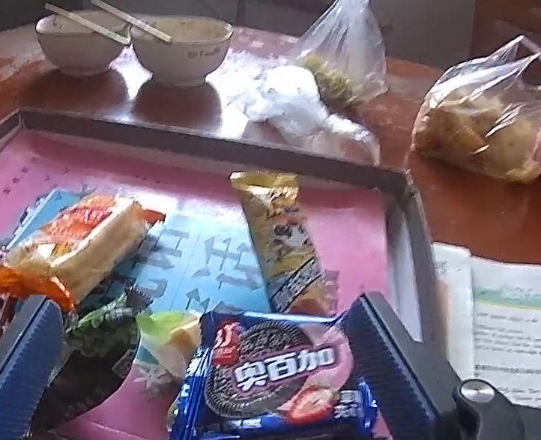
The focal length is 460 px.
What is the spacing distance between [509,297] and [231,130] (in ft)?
0.919

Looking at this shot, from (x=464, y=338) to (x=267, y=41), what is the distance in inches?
21.41

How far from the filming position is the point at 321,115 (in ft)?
1.198

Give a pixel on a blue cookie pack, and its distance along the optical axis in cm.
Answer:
[274, 384], 14.5 cm

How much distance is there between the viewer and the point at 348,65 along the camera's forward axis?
0.473 m

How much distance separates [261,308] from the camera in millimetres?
243

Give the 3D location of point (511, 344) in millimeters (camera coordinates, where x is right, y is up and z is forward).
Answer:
(152, -79, 253)

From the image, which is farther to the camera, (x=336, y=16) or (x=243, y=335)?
(x=336, y=16)

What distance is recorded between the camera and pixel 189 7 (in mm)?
1254

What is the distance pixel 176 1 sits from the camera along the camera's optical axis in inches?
49.03

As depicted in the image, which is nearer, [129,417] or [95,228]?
[129,417]

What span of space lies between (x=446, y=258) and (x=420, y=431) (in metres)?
0.241

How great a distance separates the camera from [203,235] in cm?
28.0

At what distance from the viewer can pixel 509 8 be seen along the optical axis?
0.958 metres

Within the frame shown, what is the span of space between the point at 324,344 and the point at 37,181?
0.793ft

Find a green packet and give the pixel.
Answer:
[98, 343]

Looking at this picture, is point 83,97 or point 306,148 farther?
point 83,97

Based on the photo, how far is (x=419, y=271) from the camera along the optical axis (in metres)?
0.253

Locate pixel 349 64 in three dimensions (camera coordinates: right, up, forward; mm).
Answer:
(88, 165, 473)
